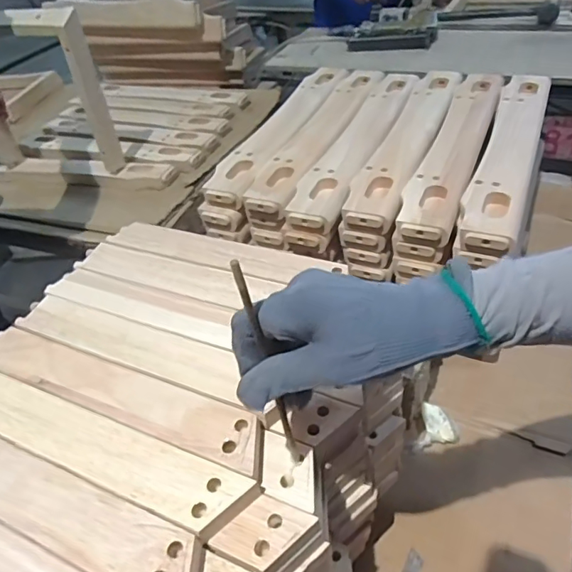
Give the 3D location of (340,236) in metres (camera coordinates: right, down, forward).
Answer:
(0.075, -0.068, 0.676)

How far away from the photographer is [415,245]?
622mm

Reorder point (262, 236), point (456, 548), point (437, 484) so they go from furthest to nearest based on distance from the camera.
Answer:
point (262, 236) → point (437, 484) → point (456, 548)

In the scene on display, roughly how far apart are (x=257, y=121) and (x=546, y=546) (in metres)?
1.058

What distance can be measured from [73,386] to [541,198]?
947 millimetres

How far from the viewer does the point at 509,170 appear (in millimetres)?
663

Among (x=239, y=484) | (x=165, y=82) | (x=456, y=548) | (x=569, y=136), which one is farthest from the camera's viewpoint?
(x=165, y=82)

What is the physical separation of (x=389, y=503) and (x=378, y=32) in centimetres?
100.2

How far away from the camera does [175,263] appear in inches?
20.53

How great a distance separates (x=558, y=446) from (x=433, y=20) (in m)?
0.967

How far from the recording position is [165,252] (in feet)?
1.773

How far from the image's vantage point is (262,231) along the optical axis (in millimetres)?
742

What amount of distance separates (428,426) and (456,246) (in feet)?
0.789

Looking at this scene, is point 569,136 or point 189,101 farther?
point 189,101

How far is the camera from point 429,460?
0.635 meters

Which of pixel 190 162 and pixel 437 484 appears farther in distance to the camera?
pixel 190 162

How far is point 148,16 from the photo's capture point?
136.7 centimetres

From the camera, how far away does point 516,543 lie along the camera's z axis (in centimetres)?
54.8

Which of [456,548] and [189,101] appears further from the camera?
[189,101]

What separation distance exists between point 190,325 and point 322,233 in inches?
10.39

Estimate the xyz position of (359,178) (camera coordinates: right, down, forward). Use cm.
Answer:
(10.4, -15.2, 69.9)

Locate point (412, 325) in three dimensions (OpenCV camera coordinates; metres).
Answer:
(0.068, 0.021, 0.265)

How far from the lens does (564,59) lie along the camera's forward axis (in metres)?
0.973
